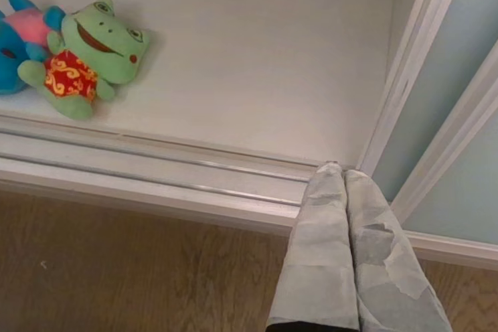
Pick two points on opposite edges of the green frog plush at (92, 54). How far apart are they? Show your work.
Actual size ≈ 17.0 cm
Edge pixels: (49, 100), (122, 23)
Apparent size = √((122 − 49)² + (100 − 23)²) = 106 px
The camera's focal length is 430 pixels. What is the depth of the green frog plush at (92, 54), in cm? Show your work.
Depth = focal length × actual size ÷ apparent size = 430 × 17.0 ÷ 106 = 69.0 cm
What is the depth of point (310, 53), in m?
0.789
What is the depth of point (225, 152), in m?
0.727
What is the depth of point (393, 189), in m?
0.609
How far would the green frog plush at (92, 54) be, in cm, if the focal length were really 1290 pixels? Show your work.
Depth = focal length × actual size ÷ apparent size = 1290 × 17.0 ÷ 106 = 206.9 cm
